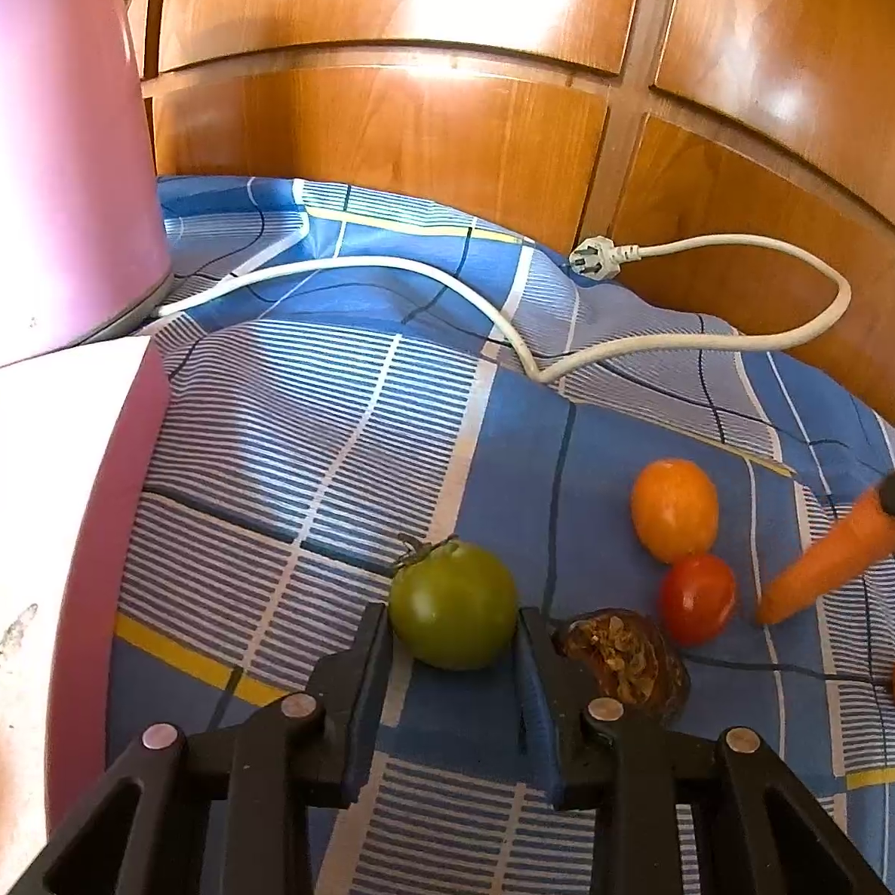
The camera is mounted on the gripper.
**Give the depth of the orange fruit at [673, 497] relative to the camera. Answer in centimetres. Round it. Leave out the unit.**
14

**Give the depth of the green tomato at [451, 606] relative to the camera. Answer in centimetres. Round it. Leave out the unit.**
10

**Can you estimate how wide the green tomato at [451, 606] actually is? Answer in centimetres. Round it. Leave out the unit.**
3

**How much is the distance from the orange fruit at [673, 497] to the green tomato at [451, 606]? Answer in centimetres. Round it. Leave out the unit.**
9

